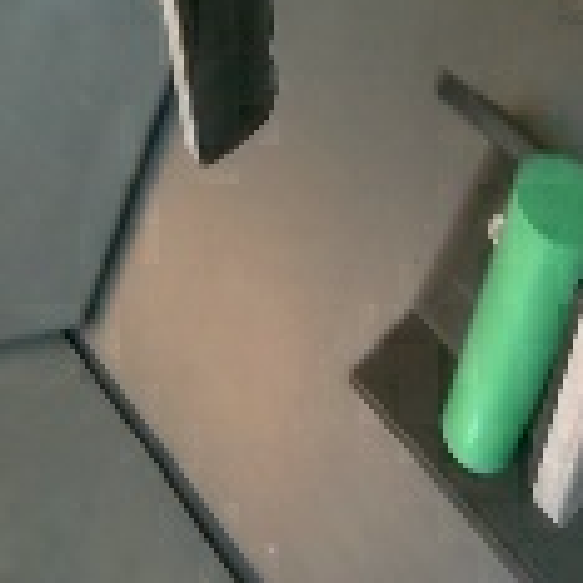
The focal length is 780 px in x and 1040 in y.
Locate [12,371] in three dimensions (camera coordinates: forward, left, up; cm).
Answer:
(47.9, 16.8, -3.7)

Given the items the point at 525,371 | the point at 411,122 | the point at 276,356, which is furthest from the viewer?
the point at 276,356

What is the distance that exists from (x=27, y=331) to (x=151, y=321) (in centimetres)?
8.3

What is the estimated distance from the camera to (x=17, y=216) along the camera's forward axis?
0.457m

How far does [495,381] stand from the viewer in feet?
0.917

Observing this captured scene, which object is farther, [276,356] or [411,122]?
[276,356]

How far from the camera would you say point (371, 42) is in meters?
0.375

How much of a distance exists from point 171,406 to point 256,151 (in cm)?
11.9

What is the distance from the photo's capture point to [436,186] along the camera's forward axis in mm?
356

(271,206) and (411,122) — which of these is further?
(271,206)

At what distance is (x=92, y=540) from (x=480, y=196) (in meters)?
0.249

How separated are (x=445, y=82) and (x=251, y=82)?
129 mm

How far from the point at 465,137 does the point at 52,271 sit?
0.825ft

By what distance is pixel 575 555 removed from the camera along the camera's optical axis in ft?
0.972

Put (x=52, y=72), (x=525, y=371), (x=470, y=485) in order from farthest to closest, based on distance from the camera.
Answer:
(x=52, y=72)
(x=470, y=485)
(x=525, y=371)

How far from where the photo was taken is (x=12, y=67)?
1.419 feet

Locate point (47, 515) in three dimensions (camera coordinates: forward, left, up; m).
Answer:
(0.434, 0.136, -0.094)

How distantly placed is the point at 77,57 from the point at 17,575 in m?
0.210

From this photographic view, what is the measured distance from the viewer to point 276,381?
405 mm

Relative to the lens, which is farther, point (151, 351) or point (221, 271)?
point (151, 351)

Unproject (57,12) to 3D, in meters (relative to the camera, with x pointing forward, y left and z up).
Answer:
(0.424, 0.120, 0.106)

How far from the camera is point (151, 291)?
45.4cm

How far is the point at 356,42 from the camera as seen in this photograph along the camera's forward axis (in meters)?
0.379
